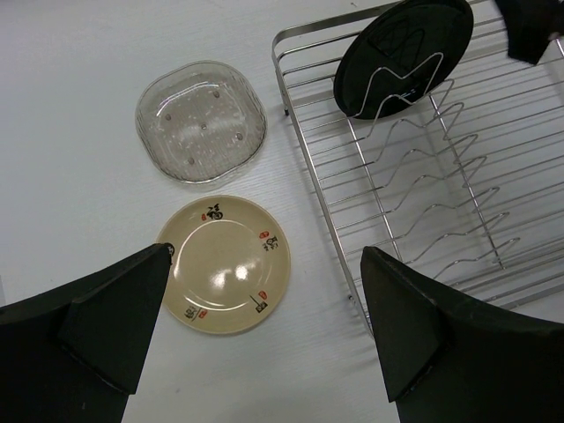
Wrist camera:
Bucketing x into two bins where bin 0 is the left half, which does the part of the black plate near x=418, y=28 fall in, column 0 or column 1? column 1
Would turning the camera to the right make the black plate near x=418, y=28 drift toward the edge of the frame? no
